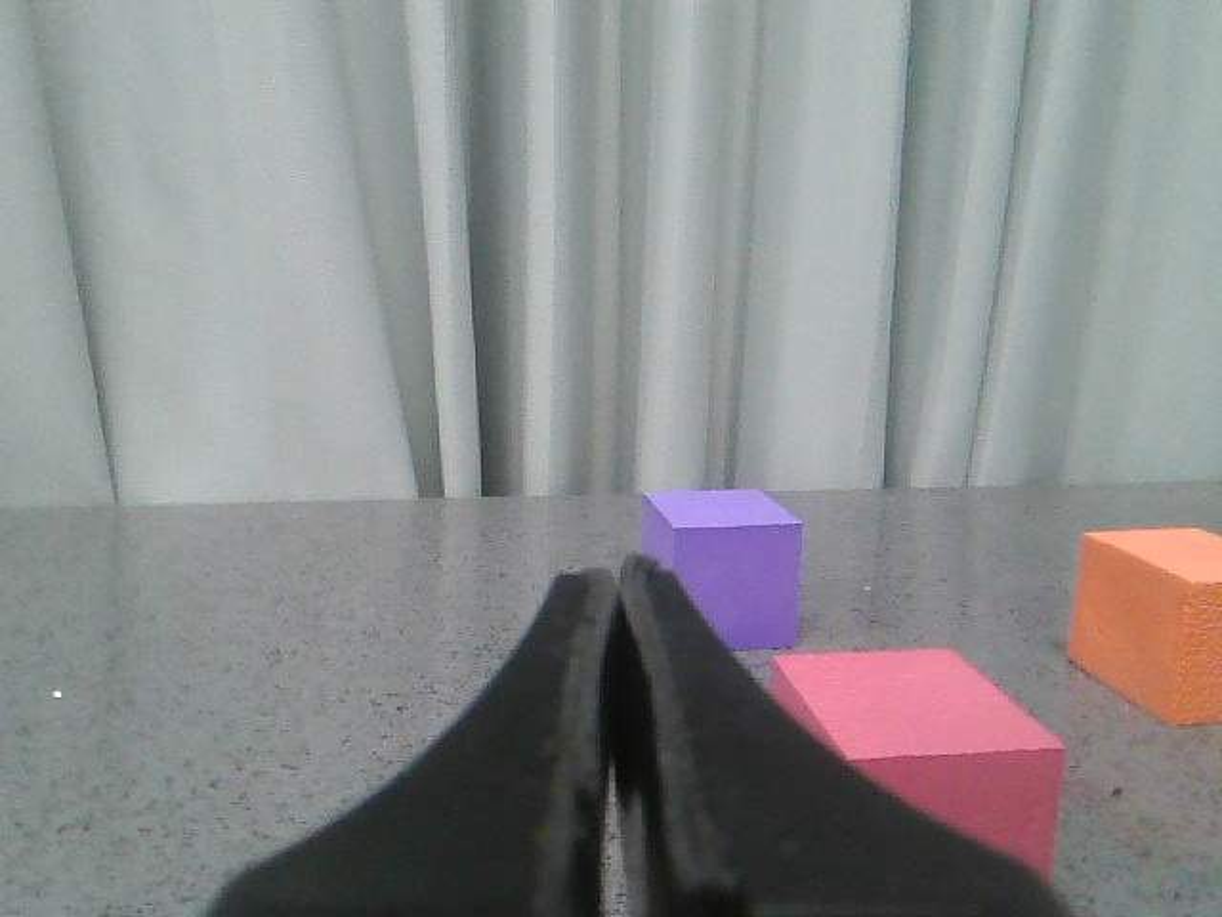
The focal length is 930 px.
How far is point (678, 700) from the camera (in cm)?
8.5
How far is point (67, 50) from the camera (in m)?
0.59
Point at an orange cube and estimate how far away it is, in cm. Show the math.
Pixel: (1156, 621)
Edges: (1144, 528), (1144, 709)
Apparent size = 709 - 528 = 181 px
Real size ≈ 7.9 cm
Distance = focal length × real size / apparent size = 930 × 7.9 / 181 = 40.6 cm
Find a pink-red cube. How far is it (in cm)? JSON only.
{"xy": [927, 742], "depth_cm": 24.3}
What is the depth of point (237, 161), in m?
0.61
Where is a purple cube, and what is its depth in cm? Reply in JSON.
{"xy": [726, 564], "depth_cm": 42.0}
